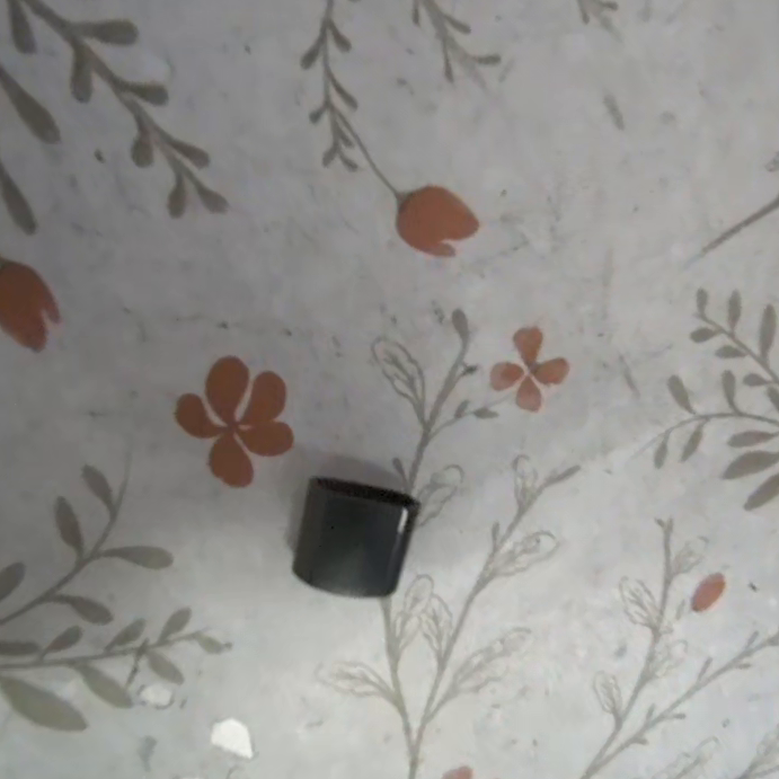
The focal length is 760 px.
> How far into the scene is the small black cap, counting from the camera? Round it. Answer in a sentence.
The depth is 12 cm.
